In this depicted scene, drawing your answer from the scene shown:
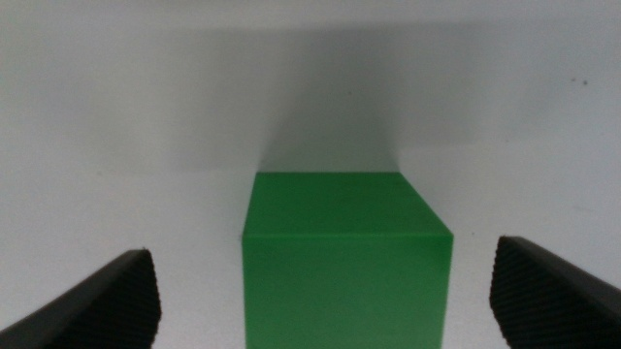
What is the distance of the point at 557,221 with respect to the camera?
0.16 meters

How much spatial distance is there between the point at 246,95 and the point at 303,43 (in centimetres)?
2.5

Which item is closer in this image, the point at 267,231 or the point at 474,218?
the point at 267,231

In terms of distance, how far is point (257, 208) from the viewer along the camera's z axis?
0.12 metres

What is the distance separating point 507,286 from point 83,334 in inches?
3.95

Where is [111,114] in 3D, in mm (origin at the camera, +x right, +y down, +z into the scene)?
(-65, -19, 144)

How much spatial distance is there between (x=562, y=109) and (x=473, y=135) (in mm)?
31

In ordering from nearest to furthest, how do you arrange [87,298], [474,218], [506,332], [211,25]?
[87,298] < [506,332] < [211,25] < [474,218]

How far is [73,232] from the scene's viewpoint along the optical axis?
0.16 metres

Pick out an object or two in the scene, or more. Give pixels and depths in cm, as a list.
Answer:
- green cube [345,253]: 10.7 cm

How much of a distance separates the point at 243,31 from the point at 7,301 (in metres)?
0.13

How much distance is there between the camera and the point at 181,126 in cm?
14.6

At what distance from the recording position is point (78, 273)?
16.1cm

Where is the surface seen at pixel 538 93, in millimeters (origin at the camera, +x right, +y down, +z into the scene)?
(76, -27, 148)

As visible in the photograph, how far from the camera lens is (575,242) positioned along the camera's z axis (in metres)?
0.17

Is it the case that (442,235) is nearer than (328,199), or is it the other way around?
(442,235)

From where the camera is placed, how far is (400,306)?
113 mm

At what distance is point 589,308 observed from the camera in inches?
3.28
